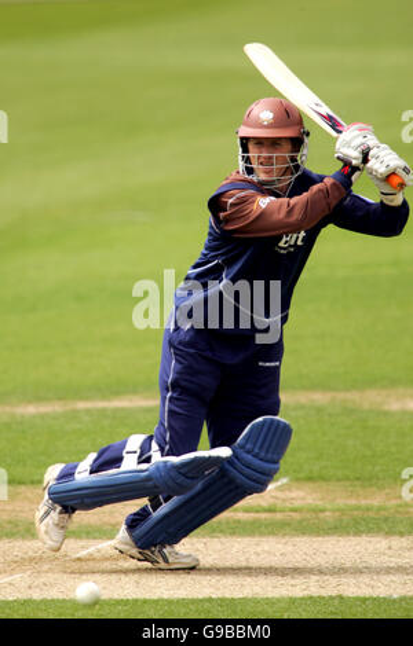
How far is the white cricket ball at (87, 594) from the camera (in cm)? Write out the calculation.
Edge pixels: (74, 593), (100, 593)
True span ≈ 10.1 cm
Span in the image = 100 − 74 = 26 px
Focal length ≈ 2340 px
Distance = focal length × true span ÷ span in the image = 2340 × 10.1 ÷ 26 = 909.0 cm
